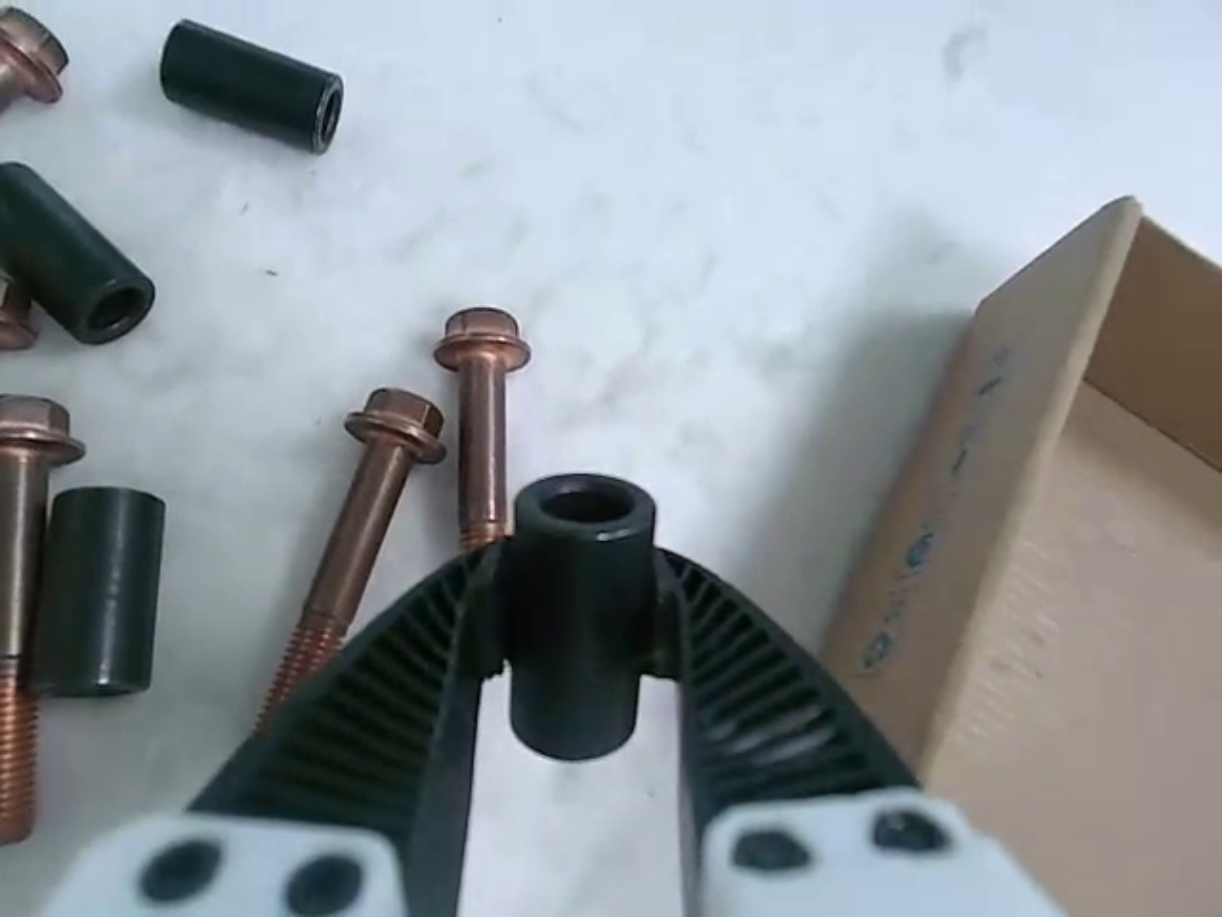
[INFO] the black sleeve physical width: 23 mm
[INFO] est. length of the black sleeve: 42 mm
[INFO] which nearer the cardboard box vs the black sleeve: the black sleeve
